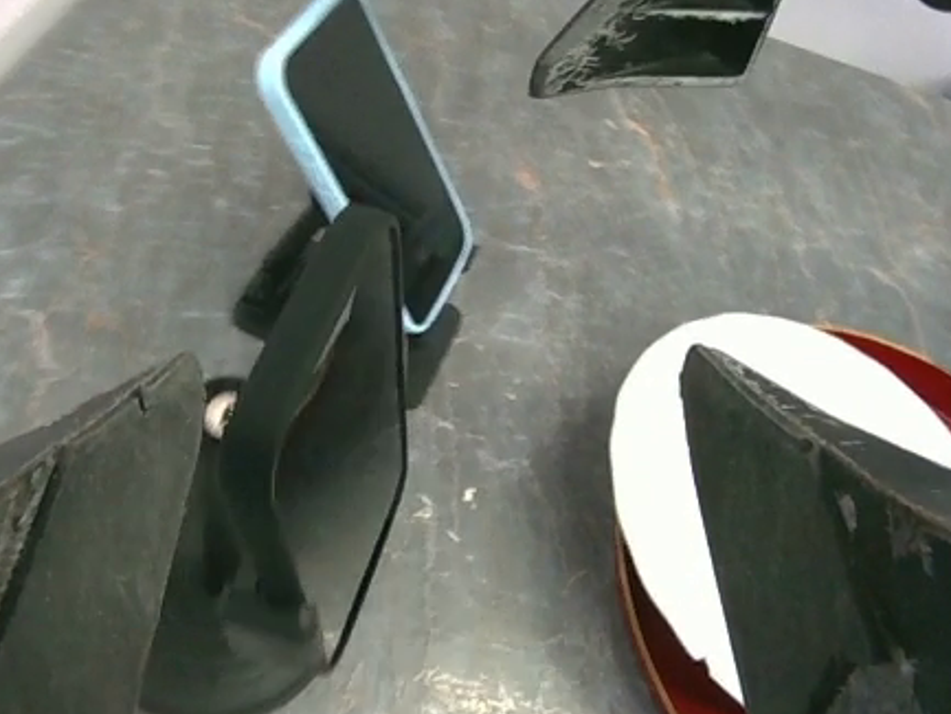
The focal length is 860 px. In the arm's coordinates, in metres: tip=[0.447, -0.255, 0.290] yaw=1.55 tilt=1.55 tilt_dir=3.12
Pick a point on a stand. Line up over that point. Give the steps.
Stand: pixel (271, 286)
Spot straight below the gripper: (345, 707)
Gap right in the image ≈ -0.055 m
Gap up in the image ≈ 0.198 m
Image right, in the arm's axes = (cos(yaw), sin(yaw)) = (cos(1.55), sin(1.55)) = (0.021, 1.000)
Image up, in the arm's axes = (-sin(yaw), cos(yaw)) = (-1.000, 0.021)
Move = gap right × image right + gap up × image up = -0.055 × (0.021, 1.000) + 0.198 × (-1.000, 0.021) = (-0.199, -0.051) m
Target = tip + move = (0.447, -0.255) + (-0.199, -0.051) = (0.248, -0.306) m
Length of the move = √((-0.199)² + (-0.051)²) = 0.205 m
Lined up already (within 0.02 m)? 0.205 ≥ 0.02, so no
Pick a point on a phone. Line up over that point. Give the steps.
Phone: pixel (334, 93)
Spot straight below the gripper: (345, 707)
Gap right in the image ≈ -0.028 m
Gap up in the image ≈ 0.195 m
Image right, in the arm's axes = (cos(yaw), sin(yaw)) = (cos(1.55), sin(1.55)) = (0.021, 1.000)
Image up, in the arm's axes = (-sin(yaw), cos(yaw)) = (-1.000, 0.021)
Move = gap right × image right + gap up × image up = -0.028 × (0.021, 1.000) + 0.195 × (-1.000, 0.021) = (-0.196, -0.024) m
Target = tip + move = (0.447, -0.255) + (-0.196, -0.024) = (0.251, -0.279) m
Length of the move = √((-0.196)² + (-0.024)²) = 0.197 m
Lined up already (within 0.02 m)? 0.197 ≥ 0.02, so no
